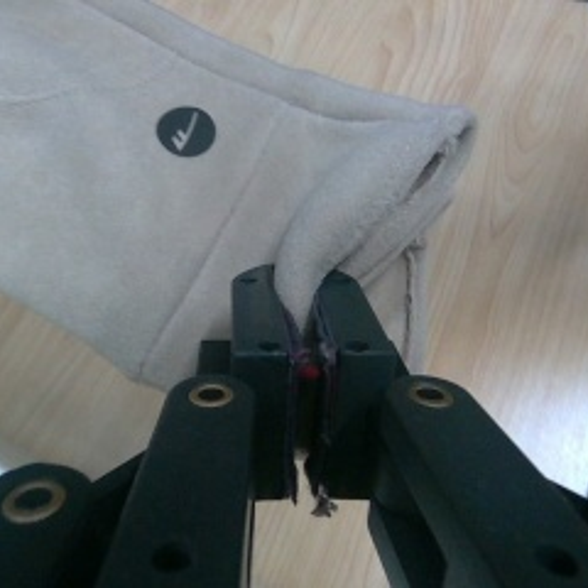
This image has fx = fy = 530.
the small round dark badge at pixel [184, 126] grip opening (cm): 2
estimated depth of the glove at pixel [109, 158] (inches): 6
